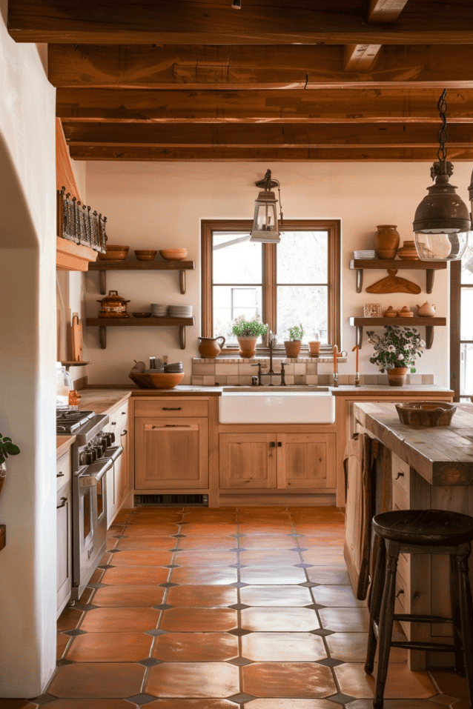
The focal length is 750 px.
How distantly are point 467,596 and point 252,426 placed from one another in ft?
11.0

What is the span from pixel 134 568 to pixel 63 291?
2.37 metres

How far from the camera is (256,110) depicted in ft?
14.7

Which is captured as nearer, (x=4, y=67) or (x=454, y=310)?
(x=4, y=67)

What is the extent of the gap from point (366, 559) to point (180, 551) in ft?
5.09

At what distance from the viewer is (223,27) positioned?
8.71 feet

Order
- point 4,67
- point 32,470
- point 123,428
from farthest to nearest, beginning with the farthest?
point 123,428 → point 32,470 → point 4,67

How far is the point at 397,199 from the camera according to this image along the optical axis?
672cm

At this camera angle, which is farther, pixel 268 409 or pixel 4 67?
pixel 268 409

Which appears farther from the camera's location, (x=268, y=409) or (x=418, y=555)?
(x=268, y=409)

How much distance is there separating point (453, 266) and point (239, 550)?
3.47 m

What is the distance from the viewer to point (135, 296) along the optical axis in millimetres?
6763

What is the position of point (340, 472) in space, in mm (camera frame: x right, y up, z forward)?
(849, -961, 6082)

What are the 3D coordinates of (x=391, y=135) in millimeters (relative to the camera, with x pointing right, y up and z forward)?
(1123, 1581, 5369)

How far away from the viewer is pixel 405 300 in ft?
22.1

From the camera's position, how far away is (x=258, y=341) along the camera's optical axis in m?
6.90

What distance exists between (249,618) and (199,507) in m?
2.37

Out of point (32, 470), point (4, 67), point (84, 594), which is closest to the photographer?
point (4, 67)

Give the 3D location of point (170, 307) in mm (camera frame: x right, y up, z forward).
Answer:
(-580, 413, 6590)

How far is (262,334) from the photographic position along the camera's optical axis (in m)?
6.81

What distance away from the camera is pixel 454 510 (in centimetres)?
318

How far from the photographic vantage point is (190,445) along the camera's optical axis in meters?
6.10

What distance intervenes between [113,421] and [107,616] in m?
1.69
